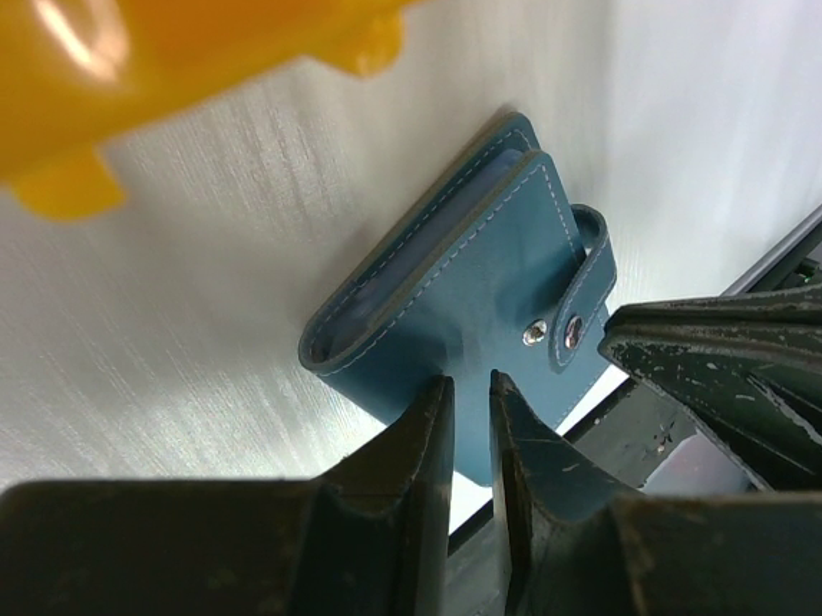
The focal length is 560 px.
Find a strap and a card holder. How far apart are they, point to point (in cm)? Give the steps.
Strap: pixel (588, 292), depth ≈ 16.1 cm
Card holder: pixel (492, 277), depth ≈ 13.9 cm
Gap in the image plane ≈ 2.9 cm
Depth gap = 16.1 − 13.9 = 2.2 cm
Distance = √(gap in the image plane² + depth gap²) = √(2.9² + 2.2²) = 3.6 cm
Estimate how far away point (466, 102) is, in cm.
12.9
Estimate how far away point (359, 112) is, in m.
0.112
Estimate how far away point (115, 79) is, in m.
0.081
